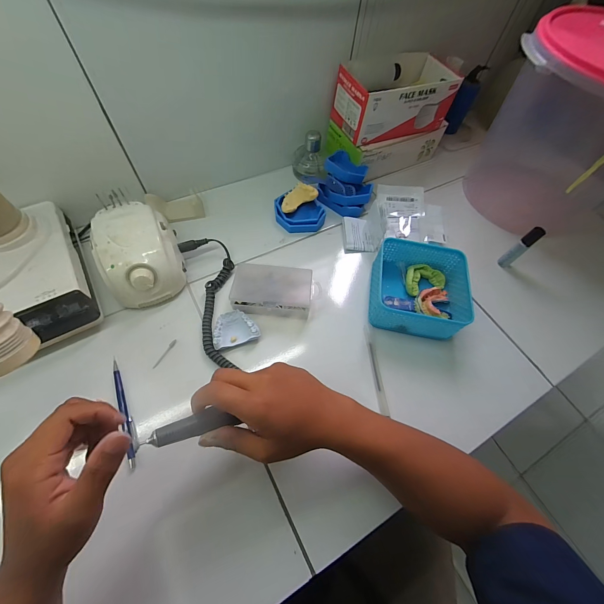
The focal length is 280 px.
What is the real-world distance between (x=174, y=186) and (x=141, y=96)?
0.160 metres

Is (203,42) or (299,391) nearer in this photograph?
(299,391)

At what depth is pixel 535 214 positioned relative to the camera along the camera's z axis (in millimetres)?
611

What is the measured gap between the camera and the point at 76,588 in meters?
0.268

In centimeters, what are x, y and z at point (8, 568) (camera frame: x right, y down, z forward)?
(-20.9, 18.9, 20.1)

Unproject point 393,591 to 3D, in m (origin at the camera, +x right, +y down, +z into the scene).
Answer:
(0.141, 0.447, 0.436)

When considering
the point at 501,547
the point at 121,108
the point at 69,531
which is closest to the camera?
the point at 69,531

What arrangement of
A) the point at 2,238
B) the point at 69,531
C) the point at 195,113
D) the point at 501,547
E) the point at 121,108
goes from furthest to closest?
the point at 195,113 > the point at 121,108 > the point at 2,238 > the point at 501,547 > the point at 69,531

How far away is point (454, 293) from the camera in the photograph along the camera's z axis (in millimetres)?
432

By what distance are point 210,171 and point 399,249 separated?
447 millimetres

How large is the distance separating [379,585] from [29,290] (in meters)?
0.657

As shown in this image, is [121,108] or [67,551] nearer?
[67,551]

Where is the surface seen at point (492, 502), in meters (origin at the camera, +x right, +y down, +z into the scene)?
(0.184, 0.193, 0.273)

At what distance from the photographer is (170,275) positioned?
1.347ft

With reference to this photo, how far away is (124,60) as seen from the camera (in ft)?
1.510

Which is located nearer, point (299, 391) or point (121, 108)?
point (299, 391)

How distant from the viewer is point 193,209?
1.629 ft

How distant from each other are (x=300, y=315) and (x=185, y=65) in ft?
1.616

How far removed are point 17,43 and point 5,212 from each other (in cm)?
20.5

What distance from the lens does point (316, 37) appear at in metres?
0.473

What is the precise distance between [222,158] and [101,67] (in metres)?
0.230

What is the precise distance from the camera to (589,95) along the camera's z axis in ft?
1.359

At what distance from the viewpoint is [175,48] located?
482mm
